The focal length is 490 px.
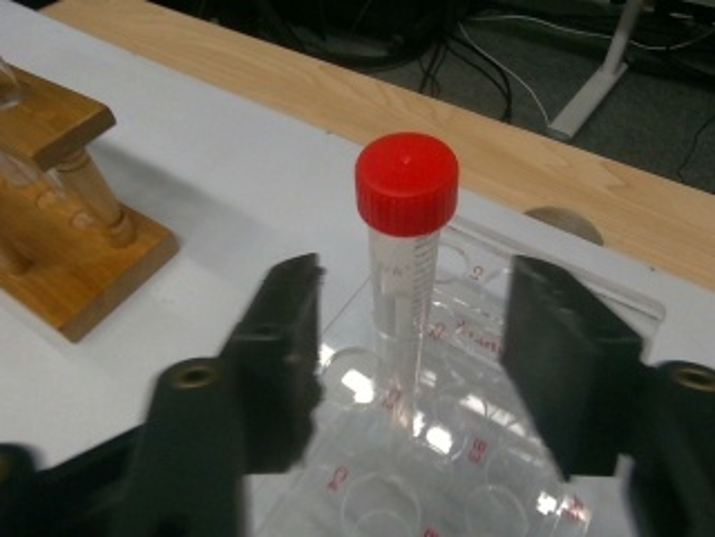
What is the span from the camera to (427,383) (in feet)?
0.425

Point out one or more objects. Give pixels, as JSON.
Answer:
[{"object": "clear plastic rack", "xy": [519, 495]}, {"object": "red-capped clear tube", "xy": [403, 256]}]

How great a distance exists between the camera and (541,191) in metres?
0.298

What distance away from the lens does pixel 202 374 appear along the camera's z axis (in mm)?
70

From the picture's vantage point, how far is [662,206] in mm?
285

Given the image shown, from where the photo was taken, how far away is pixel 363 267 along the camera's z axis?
9.55 inches

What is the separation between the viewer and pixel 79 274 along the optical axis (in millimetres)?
229

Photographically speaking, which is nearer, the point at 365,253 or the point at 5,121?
the point at 5,121

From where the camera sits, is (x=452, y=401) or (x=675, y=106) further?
(x=675, y=106)

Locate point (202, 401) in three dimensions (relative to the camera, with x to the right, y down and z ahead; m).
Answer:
(-0.020, 0.017, 0.063)

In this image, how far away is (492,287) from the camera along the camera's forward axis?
148 mm

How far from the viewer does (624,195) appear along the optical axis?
0.959 feet

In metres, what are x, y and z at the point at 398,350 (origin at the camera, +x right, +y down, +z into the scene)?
(0.011, 0.022, 0.130)

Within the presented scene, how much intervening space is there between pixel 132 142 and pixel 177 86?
6.7 centimetres

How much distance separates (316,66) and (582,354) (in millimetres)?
385

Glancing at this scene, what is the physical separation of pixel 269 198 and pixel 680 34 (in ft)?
5.817

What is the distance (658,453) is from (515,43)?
1772mm

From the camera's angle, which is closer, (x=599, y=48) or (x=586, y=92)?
(x=586, y=92)
